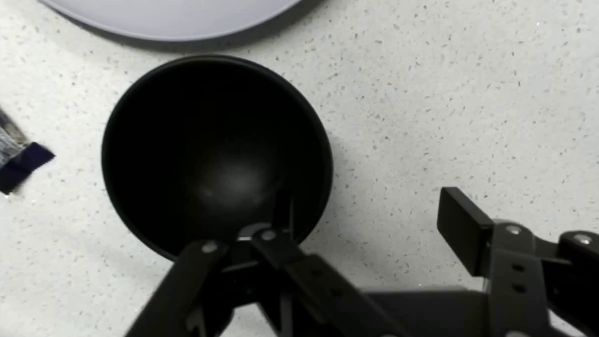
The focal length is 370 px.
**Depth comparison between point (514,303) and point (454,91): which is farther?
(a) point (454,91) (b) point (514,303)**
(a)

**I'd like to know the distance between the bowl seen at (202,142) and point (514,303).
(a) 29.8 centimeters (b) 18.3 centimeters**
(b)

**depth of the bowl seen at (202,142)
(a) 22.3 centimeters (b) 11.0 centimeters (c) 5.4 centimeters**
(a)

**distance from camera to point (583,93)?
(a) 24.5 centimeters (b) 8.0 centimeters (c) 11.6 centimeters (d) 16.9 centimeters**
(a)

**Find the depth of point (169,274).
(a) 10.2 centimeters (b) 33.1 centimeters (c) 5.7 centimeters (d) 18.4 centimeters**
(a)

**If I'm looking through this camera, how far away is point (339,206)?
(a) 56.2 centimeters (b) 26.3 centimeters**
(b)

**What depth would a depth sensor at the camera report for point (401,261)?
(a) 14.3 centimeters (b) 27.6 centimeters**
(b)

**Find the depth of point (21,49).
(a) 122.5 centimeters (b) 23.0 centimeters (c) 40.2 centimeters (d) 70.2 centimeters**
(b)

